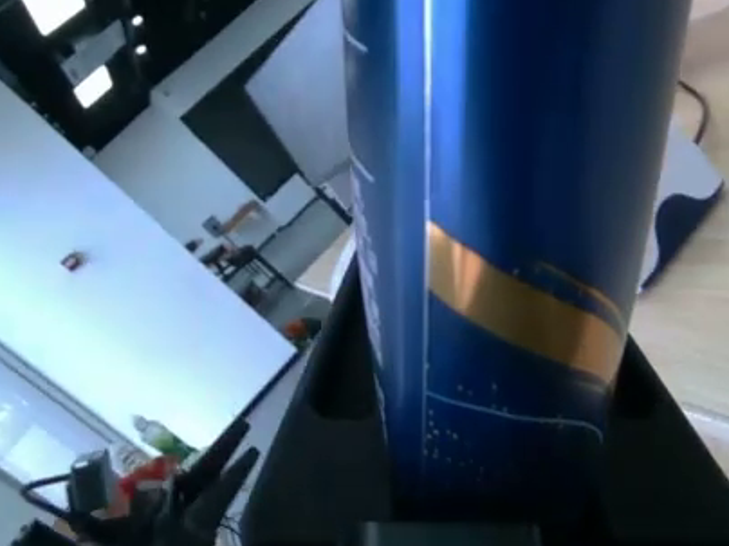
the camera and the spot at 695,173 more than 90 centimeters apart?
no
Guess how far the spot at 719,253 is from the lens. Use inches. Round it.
Close to 14 inches.
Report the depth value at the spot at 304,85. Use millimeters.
Around 1238 millimeters.
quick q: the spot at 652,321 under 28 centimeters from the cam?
no
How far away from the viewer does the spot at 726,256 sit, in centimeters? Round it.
Roughly 34 centimeters from the viewpoint.
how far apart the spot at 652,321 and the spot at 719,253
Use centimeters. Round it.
Somewhere around 6 centimeters.
